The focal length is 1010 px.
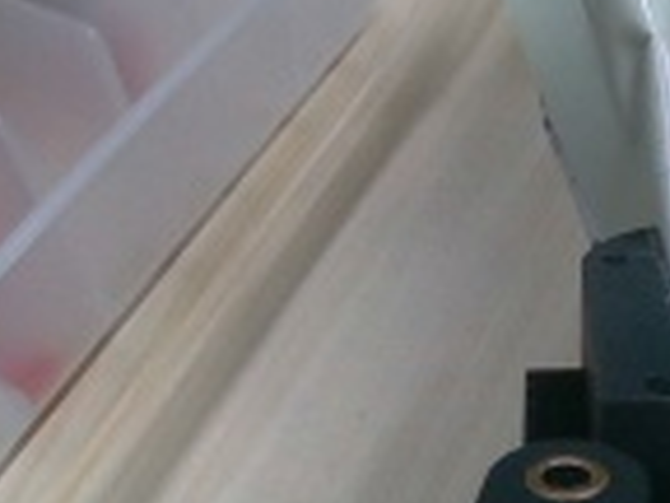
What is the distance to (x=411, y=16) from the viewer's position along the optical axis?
29.1 centimetres

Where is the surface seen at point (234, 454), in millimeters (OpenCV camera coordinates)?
(-19, 40, 211)

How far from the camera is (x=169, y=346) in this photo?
230mm

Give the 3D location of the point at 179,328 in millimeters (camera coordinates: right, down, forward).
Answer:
(-32, 17, 232)

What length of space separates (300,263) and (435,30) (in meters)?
0.088

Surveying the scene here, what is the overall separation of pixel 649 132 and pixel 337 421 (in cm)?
12.6

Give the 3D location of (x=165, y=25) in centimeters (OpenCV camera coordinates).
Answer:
(-3.2, -4.5, 21.3)

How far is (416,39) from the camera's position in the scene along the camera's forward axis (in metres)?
0.284

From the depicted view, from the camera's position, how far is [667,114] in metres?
0.097

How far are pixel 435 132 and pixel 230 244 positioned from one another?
5.9 centimetres

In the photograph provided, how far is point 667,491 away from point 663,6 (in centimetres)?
5.0

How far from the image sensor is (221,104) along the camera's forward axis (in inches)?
8.88

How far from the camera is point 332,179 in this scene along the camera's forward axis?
25.4 cm

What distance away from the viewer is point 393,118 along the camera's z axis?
26.6cm

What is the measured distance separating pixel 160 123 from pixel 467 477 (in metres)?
0.091

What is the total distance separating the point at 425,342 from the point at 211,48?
7.5 centimetres

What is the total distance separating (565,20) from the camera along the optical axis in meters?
0.104

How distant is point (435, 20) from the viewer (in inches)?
11.38
